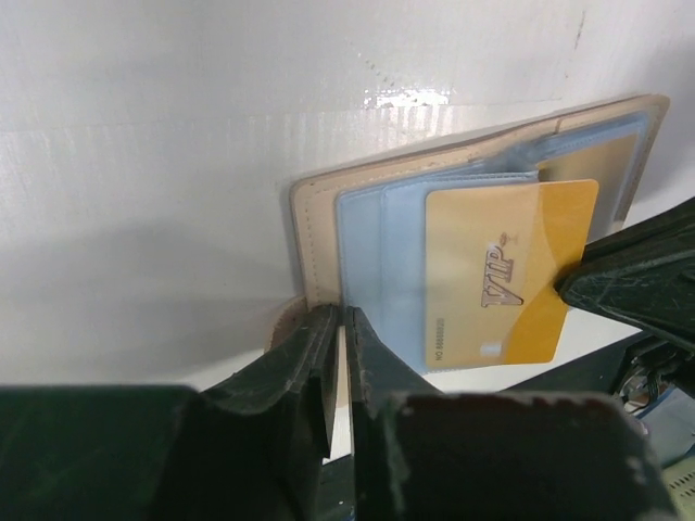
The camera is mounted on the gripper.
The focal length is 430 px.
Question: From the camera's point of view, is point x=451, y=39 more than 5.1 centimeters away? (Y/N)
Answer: Y

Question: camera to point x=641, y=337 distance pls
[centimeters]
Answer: 31.2 centimeters

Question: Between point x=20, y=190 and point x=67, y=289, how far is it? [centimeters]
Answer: 2.8 centimeters

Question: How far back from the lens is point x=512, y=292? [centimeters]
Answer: 15.5 centimeters

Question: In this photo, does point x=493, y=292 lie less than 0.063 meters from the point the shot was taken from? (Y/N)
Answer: N

